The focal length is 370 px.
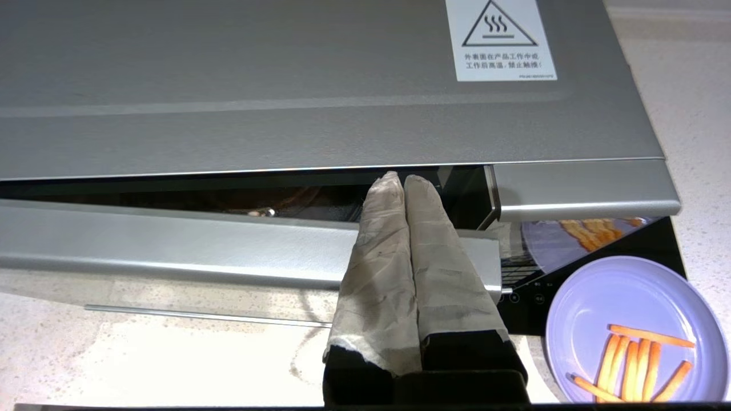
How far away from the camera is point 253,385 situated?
416mm

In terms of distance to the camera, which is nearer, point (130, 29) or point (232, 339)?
point (130, 29)

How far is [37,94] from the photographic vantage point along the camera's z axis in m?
0.204

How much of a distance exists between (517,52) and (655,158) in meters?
0.104

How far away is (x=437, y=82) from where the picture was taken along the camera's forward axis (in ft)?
0.745

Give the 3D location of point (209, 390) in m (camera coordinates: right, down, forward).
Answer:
(-0.176, 0.200, 0.414)

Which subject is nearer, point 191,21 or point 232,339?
point 191,21

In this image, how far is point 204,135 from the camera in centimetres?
19.8

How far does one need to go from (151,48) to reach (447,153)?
0.621ft

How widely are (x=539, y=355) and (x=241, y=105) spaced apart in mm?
416

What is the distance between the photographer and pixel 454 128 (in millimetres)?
212

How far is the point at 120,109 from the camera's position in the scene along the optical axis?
20.2cm

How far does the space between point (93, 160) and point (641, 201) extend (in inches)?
11.35

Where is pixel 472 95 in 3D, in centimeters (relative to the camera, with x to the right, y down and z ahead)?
(6.3, -7.0, 22.4)

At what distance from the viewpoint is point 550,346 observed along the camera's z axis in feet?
1.364

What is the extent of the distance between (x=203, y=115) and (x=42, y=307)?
424 millimetres

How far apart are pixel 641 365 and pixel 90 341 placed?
63.3 cm

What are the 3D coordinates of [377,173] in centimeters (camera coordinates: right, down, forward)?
(0.5, -2.0, 19.8)

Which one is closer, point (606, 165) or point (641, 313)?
point (606, 165)

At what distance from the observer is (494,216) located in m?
0.204

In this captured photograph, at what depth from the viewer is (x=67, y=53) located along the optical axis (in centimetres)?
21.9
